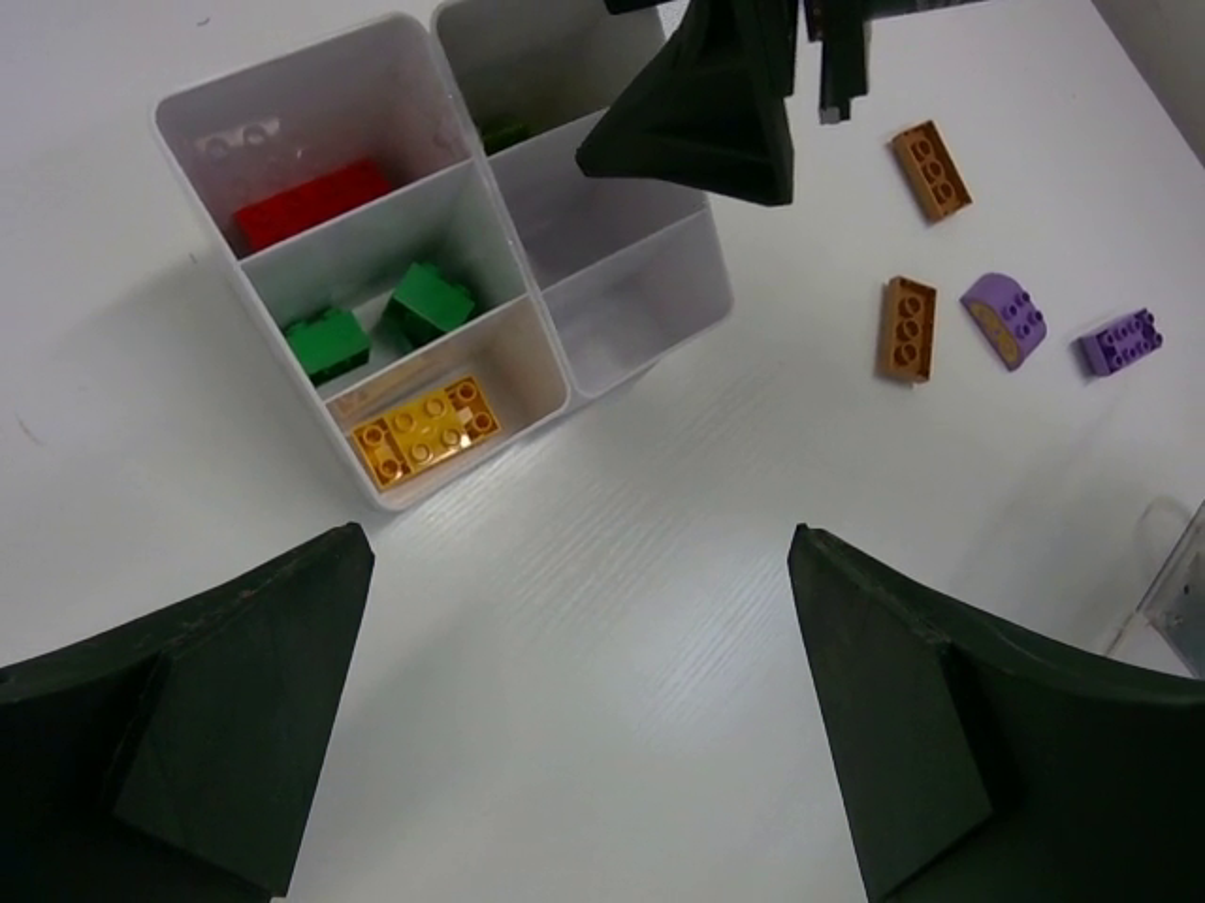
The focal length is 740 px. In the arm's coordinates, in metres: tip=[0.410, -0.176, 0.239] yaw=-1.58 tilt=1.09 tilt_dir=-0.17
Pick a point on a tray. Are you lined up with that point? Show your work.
Tray: at (631, 311)
Where the gripper would land if lowered straight down: (456, 575)
Gap right in the image ~ 0.090 m
Gap up in the image ~ 0.146 m
Image right, in the arm's axes = (cos(yaw), sin(yaw)) = (cos(-1.58), sin(-1.58)) = (-0.009, -1.000)
Image up, in the arm's axes = (-sin(yaw), cos(yaw)) = (1.000, -0.009)
Move = gap right * image right + gap up * image up = 0.090 * (-0.009, -1.000) + 0.146 * (1.000, -0.009) = (0.145, -0.091) m
New position = tip + move = (0.410, -0.176) + (0.145, -0.091) = (0.555, -0.267) m
Length of the move = sqrt(0.145**2 + (-0.091)**2) = 0.171 m
Lined up (within 0.02 m)? 0.171 >= 0.02, so no
